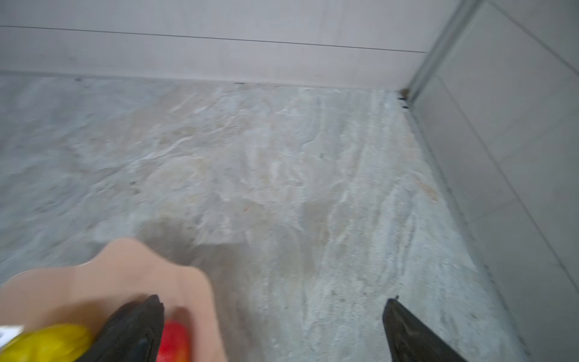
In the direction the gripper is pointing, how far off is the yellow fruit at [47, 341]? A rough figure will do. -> 0.05 m
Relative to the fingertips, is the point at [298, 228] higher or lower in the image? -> Higher
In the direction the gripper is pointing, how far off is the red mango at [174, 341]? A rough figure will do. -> 0.06 m
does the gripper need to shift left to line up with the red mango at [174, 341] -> Yes
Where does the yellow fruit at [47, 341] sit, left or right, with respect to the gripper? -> Left
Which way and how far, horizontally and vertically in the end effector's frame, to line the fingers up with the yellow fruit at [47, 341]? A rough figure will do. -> Left 0.21 m; down 0.11 m
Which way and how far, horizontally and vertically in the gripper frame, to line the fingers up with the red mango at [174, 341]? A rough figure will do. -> Left 0.11 m; down 0.14 m
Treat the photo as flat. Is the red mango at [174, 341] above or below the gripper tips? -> Below
